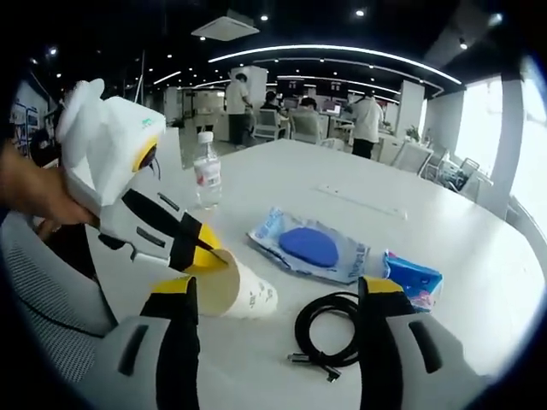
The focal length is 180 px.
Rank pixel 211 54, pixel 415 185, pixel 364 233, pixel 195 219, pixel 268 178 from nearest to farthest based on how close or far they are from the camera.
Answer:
pixel 195 219
pixel 364 233
pixel 268 178
pixel 415 185
pixel 211 54

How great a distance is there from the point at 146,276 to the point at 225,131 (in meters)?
4.618

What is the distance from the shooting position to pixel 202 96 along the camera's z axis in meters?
4.733

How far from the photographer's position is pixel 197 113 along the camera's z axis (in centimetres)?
481.0

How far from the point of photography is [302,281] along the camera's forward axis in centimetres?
25.5

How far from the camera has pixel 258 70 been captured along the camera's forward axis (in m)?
4.560

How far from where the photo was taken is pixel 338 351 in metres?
0.155

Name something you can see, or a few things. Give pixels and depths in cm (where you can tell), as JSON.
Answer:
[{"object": "thin white strip", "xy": [350, 195], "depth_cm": 51.8}, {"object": "plastic water bottle", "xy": [207, 181]}, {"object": "coiled black cable", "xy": [329, 329]}, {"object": "white table", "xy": [282, 184], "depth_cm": 54.8}, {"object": "bagged blue mouse", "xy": [312, 248], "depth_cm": 30.2}, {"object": "mesh chair", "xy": [43, 307]}]

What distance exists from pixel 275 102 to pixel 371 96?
5.577ft

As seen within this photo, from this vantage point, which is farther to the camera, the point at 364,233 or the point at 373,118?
the point at 373,118

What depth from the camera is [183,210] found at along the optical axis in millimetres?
159

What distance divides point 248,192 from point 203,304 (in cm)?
37.7

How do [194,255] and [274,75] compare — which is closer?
[194,255]

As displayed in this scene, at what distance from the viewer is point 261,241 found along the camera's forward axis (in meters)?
0.306

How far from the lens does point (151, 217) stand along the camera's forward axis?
0.130 m

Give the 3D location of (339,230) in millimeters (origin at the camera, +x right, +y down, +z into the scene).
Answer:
(137, 61, 370)

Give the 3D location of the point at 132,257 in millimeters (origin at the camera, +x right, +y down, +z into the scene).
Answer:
(-108, 42, 100)

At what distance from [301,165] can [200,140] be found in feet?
1.509
